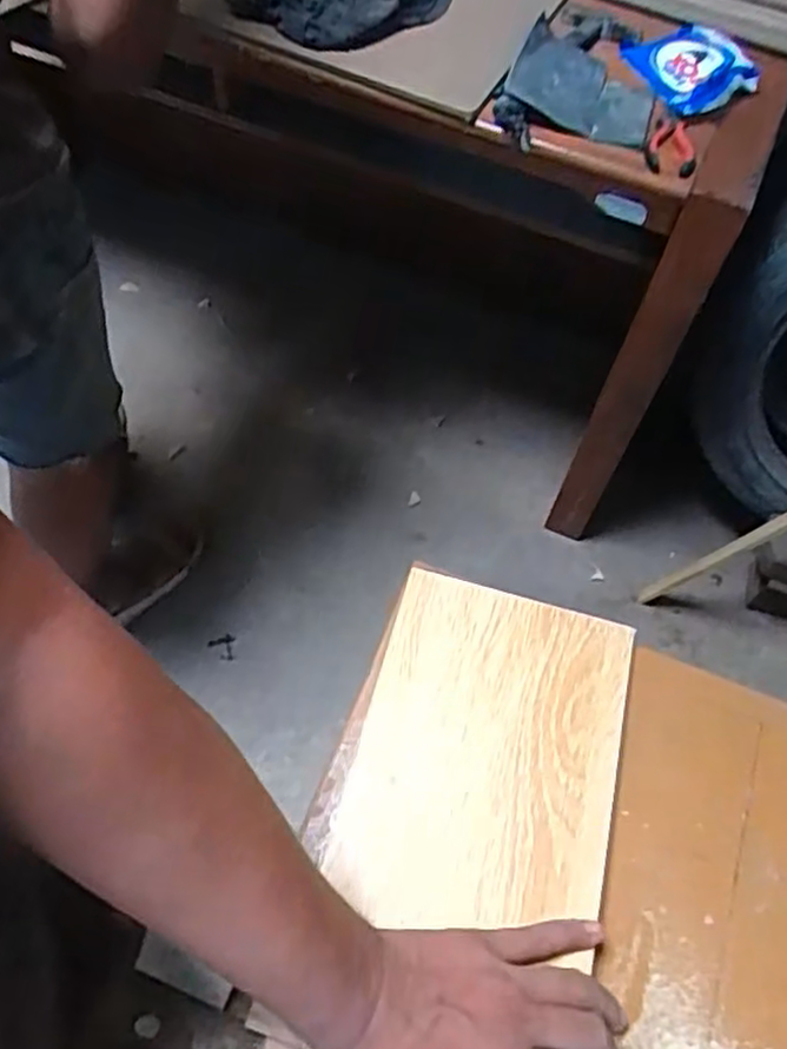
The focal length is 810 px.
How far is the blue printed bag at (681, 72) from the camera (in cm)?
101.8
